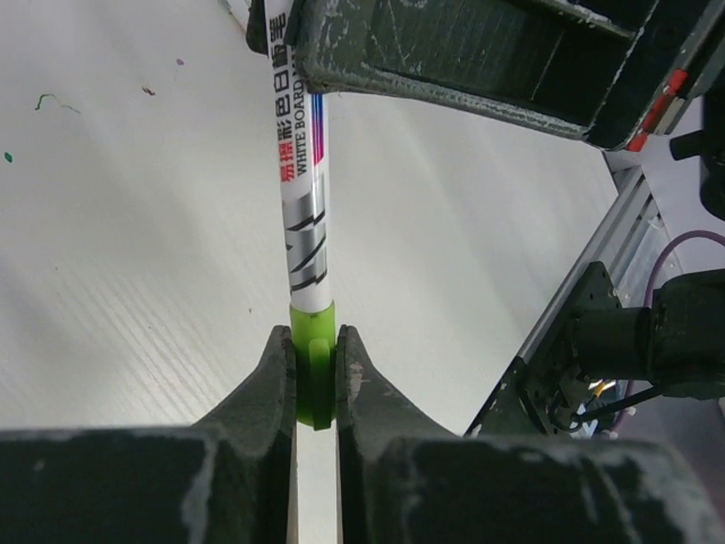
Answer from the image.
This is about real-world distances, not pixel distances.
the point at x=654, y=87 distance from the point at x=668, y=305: 323 millimeters
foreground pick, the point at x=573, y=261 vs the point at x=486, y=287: The point at x=486, y=287
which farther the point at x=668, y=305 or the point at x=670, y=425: The point at x=670, y=425
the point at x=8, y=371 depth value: 182 millimeters
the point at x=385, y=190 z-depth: 336 millimeters
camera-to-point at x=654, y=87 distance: 112 millimeters
